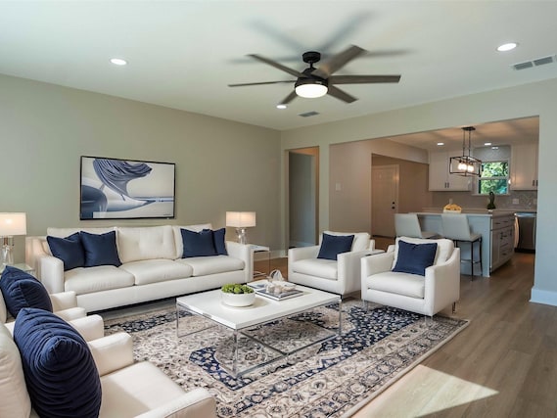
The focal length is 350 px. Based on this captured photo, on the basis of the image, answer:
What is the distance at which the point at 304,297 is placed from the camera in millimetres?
3032

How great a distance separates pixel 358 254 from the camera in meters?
4.09

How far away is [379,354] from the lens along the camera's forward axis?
269cm

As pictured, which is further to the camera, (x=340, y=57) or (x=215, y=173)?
(x=215, y=173)

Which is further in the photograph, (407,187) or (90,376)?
(407,187)

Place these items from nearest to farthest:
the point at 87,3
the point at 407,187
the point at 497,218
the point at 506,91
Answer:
the point at 87,3, the point at 506,91, the point at 497,218, the point at 407,187

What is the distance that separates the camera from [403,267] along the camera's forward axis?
12.3 ft

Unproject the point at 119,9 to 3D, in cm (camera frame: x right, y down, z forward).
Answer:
(-117, -148, 257)

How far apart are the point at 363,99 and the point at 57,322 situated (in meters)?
4.50

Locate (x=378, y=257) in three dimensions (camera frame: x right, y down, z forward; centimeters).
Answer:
(111, 54, 383)

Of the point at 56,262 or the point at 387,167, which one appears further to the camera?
the point at 387,167

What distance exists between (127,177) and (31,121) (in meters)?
1.25

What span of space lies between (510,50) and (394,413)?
3287 mm

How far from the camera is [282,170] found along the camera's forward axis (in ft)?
23.1

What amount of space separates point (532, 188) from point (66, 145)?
30.5 ft

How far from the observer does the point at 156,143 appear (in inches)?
204

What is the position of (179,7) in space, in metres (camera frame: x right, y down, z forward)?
(-0.73, -1.48, 2.56)

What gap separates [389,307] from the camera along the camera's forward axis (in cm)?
382

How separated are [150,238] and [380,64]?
3.35m

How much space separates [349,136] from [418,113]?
120 cm

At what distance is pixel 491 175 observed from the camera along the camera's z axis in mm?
8743

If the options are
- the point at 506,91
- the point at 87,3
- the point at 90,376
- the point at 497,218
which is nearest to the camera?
the point at 90,376

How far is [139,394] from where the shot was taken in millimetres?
1431
